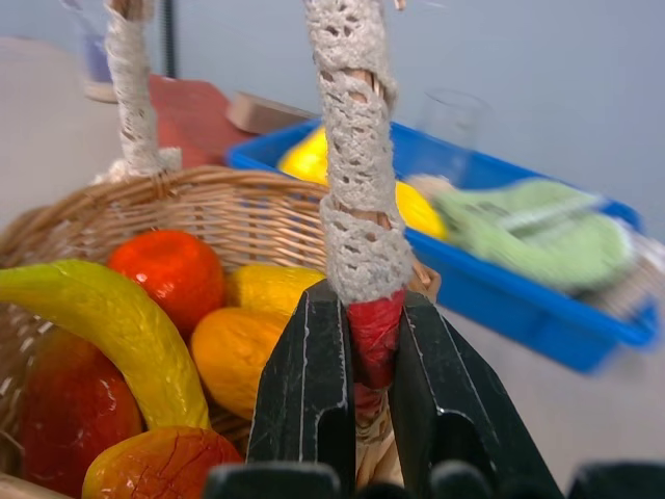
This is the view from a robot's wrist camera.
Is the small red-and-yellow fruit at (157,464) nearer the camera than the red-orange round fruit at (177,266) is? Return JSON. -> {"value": true}
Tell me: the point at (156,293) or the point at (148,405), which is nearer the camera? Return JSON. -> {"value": "point at (148,405)"}
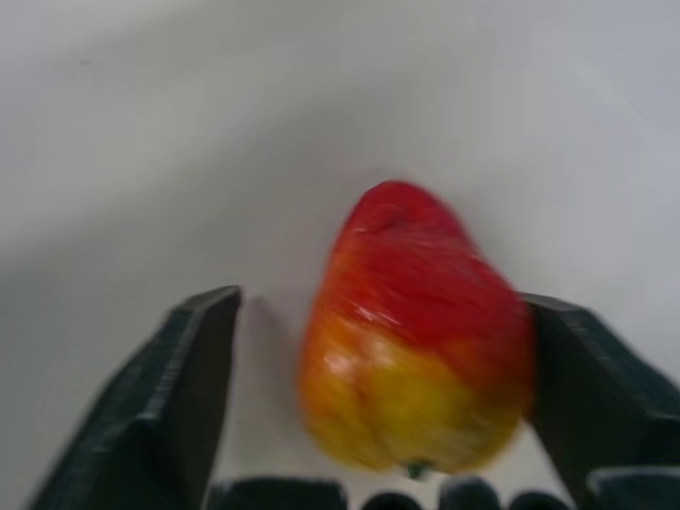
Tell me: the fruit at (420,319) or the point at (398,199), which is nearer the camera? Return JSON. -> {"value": "fruit at (420,319)"}
